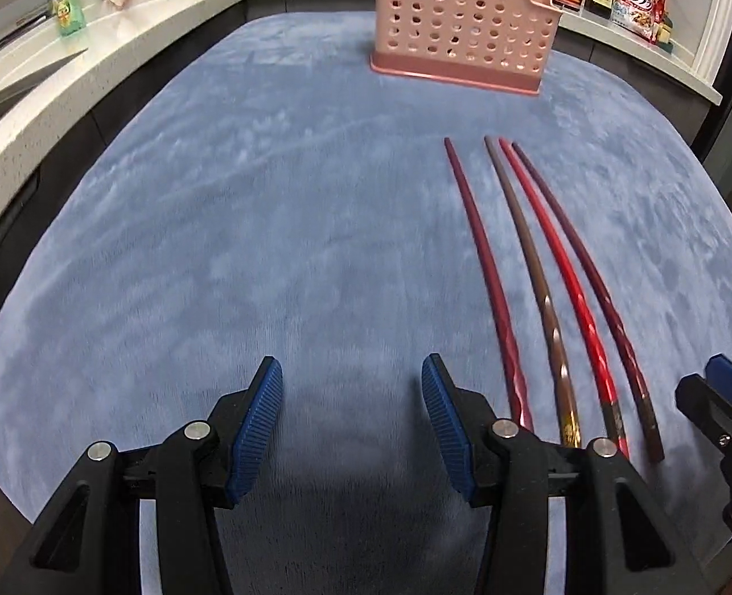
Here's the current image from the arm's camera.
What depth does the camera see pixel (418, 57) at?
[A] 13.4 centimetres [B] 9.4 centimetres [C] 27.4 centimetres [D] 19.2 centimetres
[C] 27.4 centimetres
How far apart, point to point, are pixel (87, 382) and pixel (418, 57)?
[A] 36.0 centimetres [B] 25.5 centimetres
[A] 36.0 centimetres
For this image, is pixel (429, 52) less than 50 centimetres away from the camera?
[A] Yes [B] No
[A] Yes
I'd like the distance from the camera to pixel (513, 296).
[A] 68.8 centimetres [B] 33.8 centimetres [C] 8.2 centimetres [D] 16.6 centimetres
[D] 16.6 centimetres
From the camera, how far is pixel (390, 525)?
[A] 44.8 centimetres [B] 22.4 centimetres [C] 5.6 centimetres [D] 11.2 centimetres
[D] 11.2 centimetres
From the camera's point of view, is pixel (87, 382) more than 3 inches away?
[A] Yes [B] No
[A] Yes
